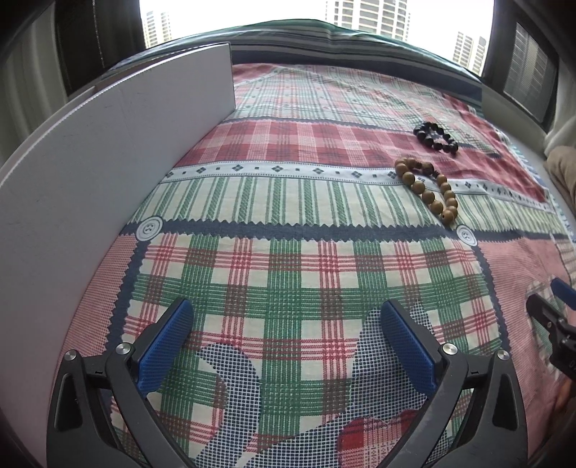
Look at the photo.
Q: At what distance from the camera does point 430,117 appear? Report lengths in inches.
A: 10.7 inches
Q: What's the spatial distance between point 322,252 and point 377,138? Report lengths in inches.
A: 6.6 inches
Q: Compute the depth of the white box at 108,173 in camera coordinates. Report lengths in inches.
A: 4.4 inches
